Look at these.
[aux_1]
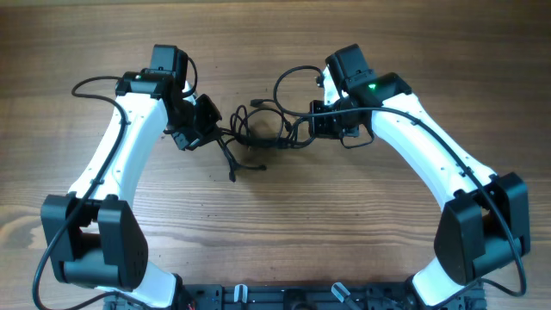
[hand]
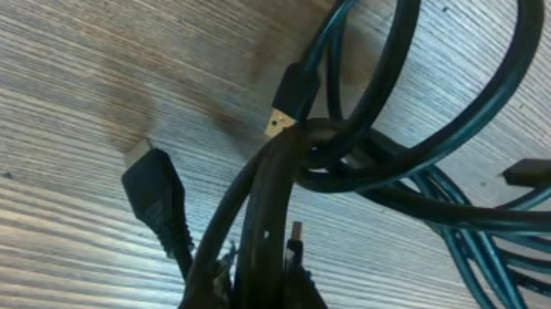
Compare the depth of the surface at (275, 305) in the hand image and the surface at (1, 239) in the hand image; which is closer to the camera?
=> The surface at (275, 305) in the hand image.
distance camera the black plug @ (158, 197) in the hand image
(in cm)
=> 19.2 centimetres.
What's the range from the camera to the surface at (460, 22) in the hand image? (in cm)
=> 23.2 centimetres.
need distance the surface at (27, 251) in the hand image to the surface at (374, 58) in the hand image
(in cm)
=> 17.5 centimetres.
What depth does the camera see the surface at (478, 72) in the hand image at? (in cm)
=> 25.7 centimetres.
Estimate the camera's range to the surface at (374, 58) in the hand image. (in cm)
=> 22.5 centimetres.
